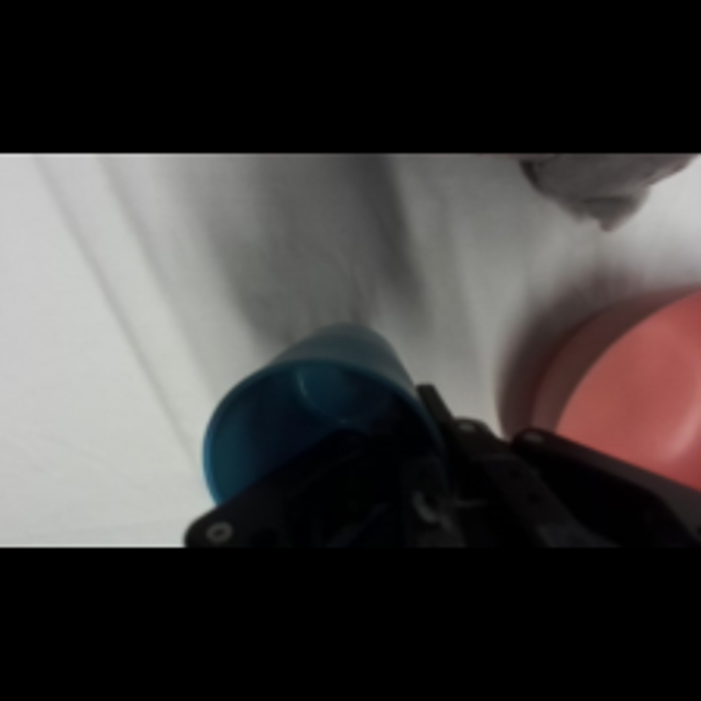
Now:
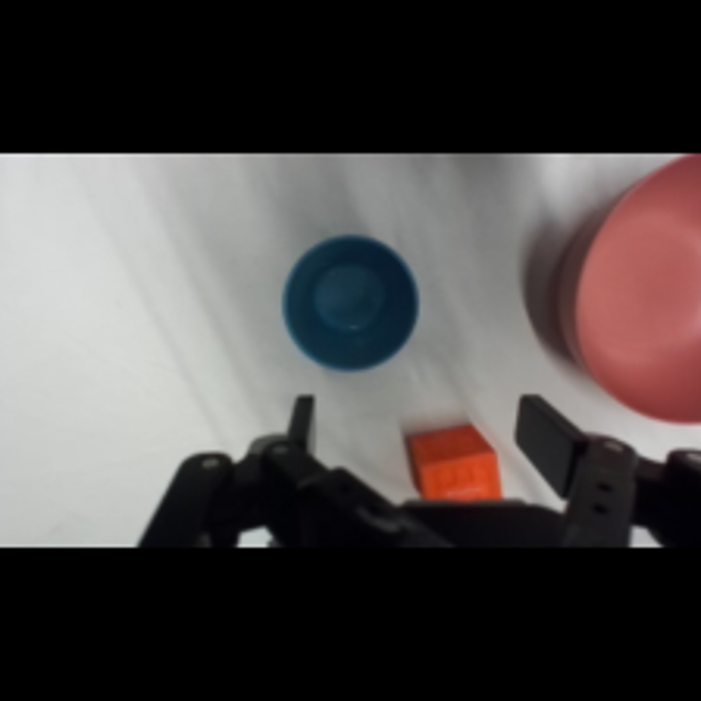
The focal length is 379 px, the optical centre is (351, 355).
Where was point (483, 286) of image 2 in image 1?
[451, 381]
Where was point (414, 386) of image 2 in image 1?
hidden
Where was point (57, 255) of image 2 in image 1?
out of view
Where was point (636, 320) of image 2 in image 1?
[617, 432]
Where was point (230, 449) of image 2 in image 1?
[136, 538]
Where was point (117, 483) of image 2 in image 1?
out of view
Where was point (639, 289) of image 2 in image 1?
[626, 399]
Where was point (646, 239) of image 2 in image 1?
[642, 346]
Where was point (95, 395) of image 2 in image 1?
out of view
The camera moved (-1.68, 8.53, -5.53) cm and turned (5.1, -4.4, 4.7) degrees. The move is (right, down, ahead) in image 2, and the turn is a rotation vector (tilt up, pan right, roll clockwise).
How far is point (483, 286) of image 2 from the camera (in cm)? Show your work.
Same point in image 1: (451, 381)
Lens distortion: small
Without the rotation = (451, 381) rotated by (-5.1, 4.4, -4.7) degrees = (487, 406)
Shift in y = 406 - 286 = 120 px
Pixels from centre = 406 - 355 = 51 px
Depth = (focal length * move down - pixels from centre * move ahead) / shift = (379 * 8.53 - 51 * (-5.53)) / 120 = (3232.87 - (-282.03)) / 120 = 3514.9 / 120 = 29.3 cm
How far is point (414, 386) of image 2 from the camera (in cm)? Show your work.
Same point in image 1: hidden, so can't triangulate
Estimated depth: about 30.7 cm
